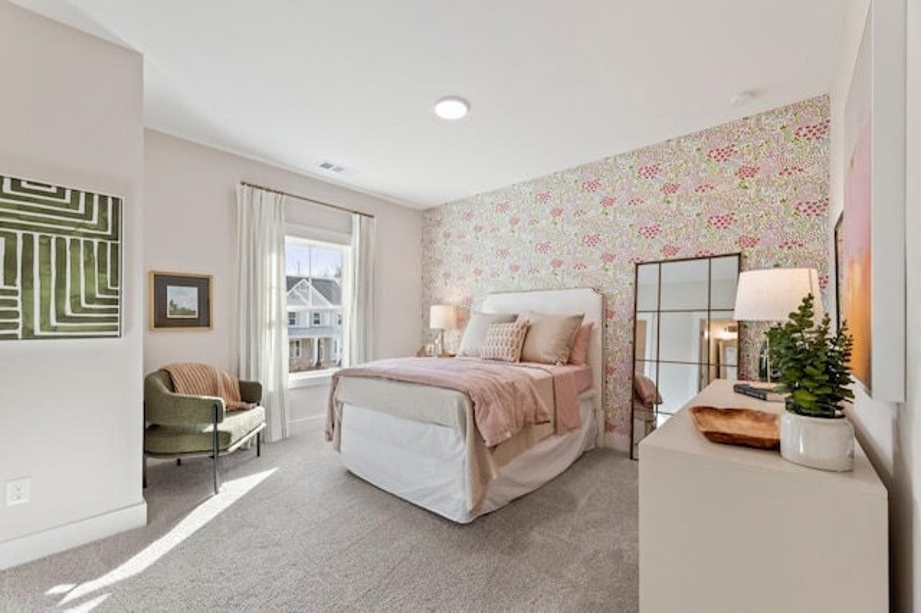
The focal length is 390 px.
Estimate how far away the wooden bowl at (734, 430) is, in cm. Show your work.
Edges: (693, 420), (779, 432)
True span: about 30.5 cm
Apparent span = sqrt((779 - 693)^2 + (432 - 420)^2) = 87 px
Distance = focal length * true span / apparent span = 390 * 30.5 / 87 = 136.7 cm
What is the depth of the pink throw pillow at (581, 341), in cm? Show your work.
Edges: (584, 323), (577, 365)
True span: about 38.2 cm
Apparent span = sqrt((584 - 577)^2 + (365 - 323)^2) = 43 px
Distance = focal length * true span / apparent span = 390 * 38.2 / 43 = 346.5 cm
